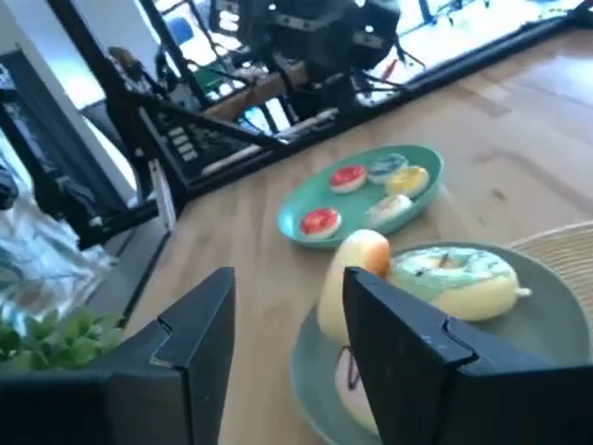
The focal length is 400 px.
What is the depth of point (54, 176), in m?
0.834
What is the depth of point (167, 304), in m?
0.506
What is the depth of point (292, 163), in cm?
72.3
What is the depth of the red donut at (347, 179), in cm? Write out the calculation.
Physical size ≈ 4.8 cm
Opposite edges: (330, 179), (365, 179)
Size in the image = 365 - 330 = 35 px
Distance from the camera = focal length · physical size / size in the image = 400 · 4.8 / 35 = 54.9 cm
